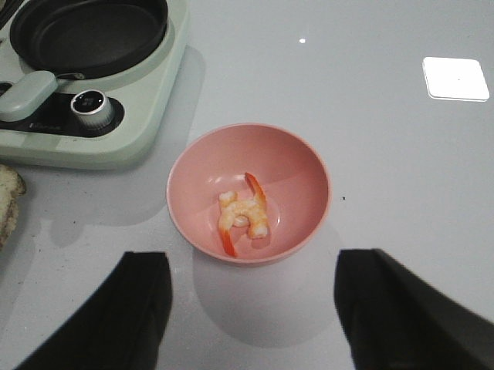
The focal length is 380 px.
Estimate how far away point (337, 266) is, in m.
0.114
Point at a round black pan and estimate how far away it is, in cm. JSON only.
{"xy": [95, 38], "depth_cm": 42.7}
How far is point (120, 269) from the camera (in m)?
0.101
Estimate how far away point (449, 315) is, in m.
0.080
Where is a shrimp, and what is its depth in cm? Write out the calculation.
Pixel: (239, 212)
Endpoints: (220, 216), (265, 212)
Apparent size = √((265 - 220)² + (216 - 212)²) = 45 px
Physical size ≈ 4.1 cm
Depth = focal length × physical size / apparent size = 380 × 4.1 / 45 = 34.6 cm
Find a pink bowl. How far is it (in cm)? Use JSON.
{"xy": [290, 173], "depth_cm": 35.7}
